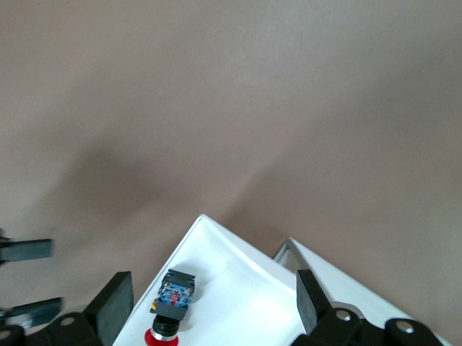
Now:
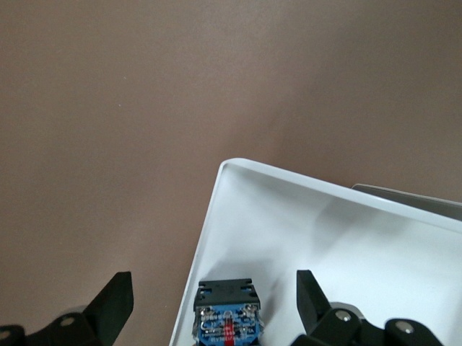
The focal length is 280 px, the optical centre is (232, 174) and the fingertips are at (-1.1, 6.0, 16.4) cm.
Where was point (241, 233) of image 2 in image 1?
[198, 252]
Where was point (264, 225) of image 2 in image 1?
[211, 251]
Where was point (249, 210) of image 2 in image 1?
[206, 244]
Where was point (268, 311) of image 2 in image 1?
[199, 293]
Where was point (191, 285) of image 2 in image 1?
[164, 270]
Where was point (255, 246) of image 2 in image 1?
[204, 261]
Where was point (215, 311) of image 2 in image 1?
[171, 286]
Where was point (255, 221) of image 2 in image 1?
[207, 247]
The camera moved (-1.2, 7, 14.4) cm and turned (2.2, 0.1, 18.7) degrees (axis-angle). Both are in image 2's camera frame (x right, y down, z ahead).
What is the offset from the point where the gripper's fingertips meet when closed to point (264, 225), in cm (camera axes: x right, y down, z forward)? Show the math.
Match in image 1: (211, 251)
Lens distortion: small
With the camera's turn undone = (211, 251) rotated by (-2.2, -0.1, -18.7) degrees = (238, 265)
Shift in y = 265 - 225 = 40 px
Pixels from centre = 265 - 174 = 91 px
Depth = (focal length * move down - pixels from centre * move ahead) / shift = (280 * 7 - 91 * 14.4) / 40 = (1960 - 1310.4) / 40 = 649.6 / 40 = 16.2 cm
Right of the camera = (x - centre x) * depth / focal length = (264 - 232) * 16.2 / 280 = 1.9 cm
Down from the camera = (y - centre y) * depth / focal length = (225 - 174) * 16.2 / 280 = 3.0 cm
Offset = (right, down, depth) - fingertips = (1.9, 3.0, 16.2) - (-1.1, 6.0, 16.4) = (3.0, -3.0, -0.2) cm
Would the fingertips close on that exact spot? no
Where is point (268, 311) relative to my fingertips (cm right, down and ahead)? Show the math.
Match in image 1: (199, 293)
Lens distortion: small
With the camera's turn undone = (199, 293) rotated by (-2.2, -0.1, -18.7) degrees = (240, 310)
Shift in x = 240 - 268 = -28 px
Pixels from centre = 240 - 232 = 8 px
Depth = (focal length * move right - pixels from centre * move ahead) / shift = (280 * (-1.2) - 8 * 14.4) / (-28) = (-336 - 115.2) / (-28) = -451.2 / (-28) = 16.1 cm
Right of the camera = (x - centre x) * depth / focal length = (268 - 232) * 16.1 / 280 = 2.1 cm
Down from the camera = (y - centre y) * depth / focal length = (311 - 174) * 16.1 / 280 = 7.9 cm
Offset = (right, down, depth) - fingertips = (2.1, 7.9, 16.1) - (-1.1, 6.0, 16.4) = (3.2, 1.9, -0.3) cm
Would the fingertips close on that exact spot? no
